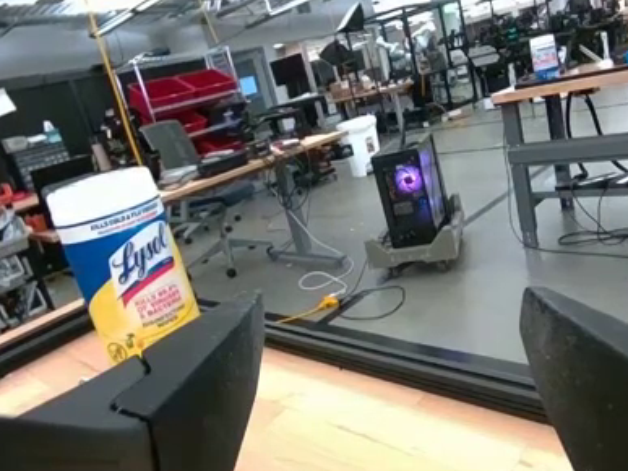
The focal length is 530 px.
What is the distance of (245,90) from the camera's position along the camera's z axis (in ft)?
15.910

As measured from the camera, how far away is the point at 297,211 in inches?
122.92

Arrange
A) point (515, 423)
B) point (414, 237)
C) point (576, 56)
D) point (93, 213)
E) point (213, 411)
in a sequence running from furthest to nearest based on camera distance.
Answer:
point (414, 237)
point (576, 56)
point (93, 213)
point (515, 423)
point (213, 411)

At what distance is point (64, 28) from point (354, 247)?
3368 mm

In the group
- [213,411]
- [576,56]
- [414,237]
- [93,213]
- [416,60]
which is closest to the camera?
[213,411]

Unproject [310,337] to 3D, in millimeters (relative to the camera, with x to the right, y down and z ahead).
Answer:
(-3, 102, 536)

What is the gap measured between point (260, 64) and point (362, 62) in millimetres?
944

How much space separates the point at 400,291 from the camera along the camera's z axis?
249.2 cm

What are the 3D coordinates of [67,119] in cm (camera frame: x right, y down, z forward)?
(-205.4, -97.1, 448.2)

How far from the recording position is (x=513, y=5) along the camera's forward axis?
448.0cm

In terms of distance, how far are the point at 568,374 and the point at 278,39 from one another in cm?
515.2

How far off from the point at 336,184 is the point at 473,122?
1.399m

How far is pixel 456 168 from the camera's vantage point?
172.25 inches

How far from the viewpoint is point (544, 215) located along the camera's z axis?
2.887 m

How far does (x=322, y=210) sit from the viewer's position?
4.152 meters

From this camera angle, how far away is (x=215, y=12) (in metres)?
4.765

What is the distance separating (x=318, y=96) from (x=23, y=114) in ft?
7.704

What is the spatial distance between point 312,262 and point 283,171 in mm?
558

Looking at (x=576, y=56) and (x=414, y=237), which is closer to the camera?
(x=576, y=56)

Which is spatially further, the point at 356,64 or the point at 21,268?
the point at 356,64

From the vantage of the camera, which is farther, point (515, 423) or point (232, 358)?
point (515, 423)

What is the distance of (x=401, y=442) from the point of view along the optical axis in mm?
367

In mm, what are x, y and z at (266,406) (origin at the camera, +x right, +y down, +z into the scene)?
(-39, 145, 457)
